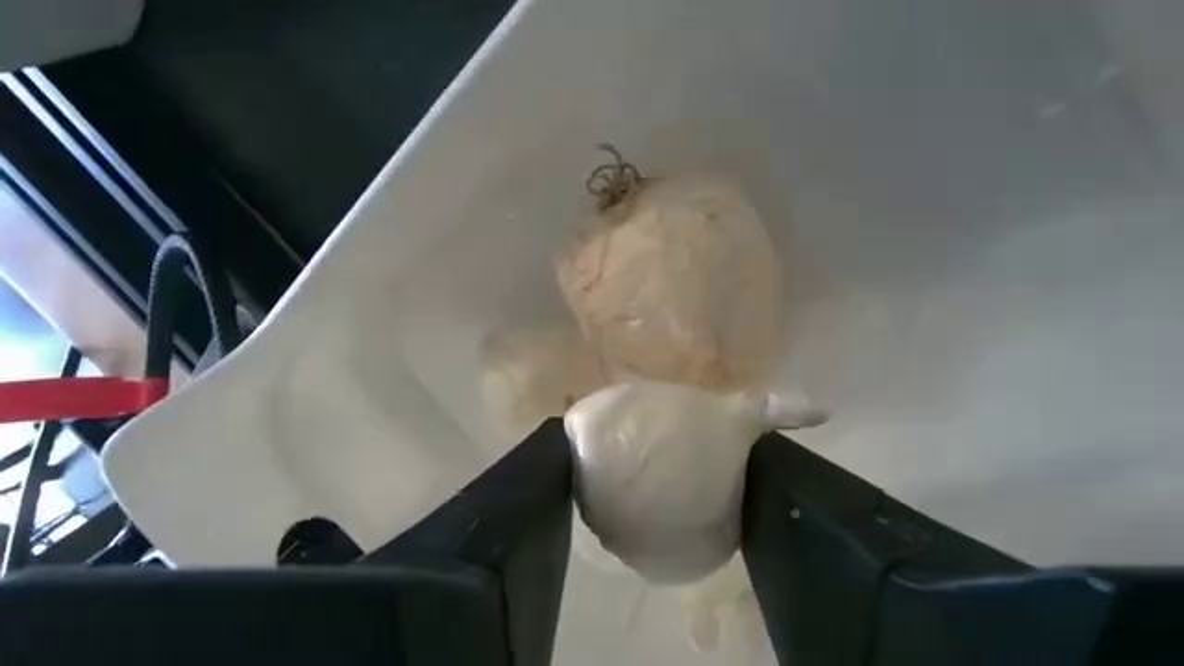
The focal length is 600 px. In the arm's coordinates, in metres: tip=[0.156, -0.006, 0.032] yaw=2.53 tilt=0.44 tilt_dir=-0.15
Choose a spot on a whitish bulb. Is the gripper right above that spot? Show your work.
Whitish bulb: pixel (652, 485)
Going straight down, the gripper lands at: (652, 443)
Gap right in the image ~ 0.006 m
Gap up in the image ~ 0.009 m (measured in the arm's xy plane; from this camera angle, the point appears below the landing spot)
Image right, in the arm's axes = (cos(yaw), sin(yaw)) = (cos(2.53), sin(2.53)) = (-0.819, 0.574)
Image up, in the arm's axes = (-sin(yaw), cos(yaw)) = (-0.574, -0.819)
Move = gap right * image right + gap up * image up = 0.006 * (-0.819, 0.574) + 0.009 * (-0.574, -0.819) = (-0.010, -0.004) m
Target = tip + move = (0.156, -0.006) + (-0.010, -0.004) = (0.146, -0.010) m
Length of the move = sqrt((-0.010)**2 + (-0.004)**2) = 0.011 m
Lined up (within 0.02 m)? 0.011 < 0.02, so yes
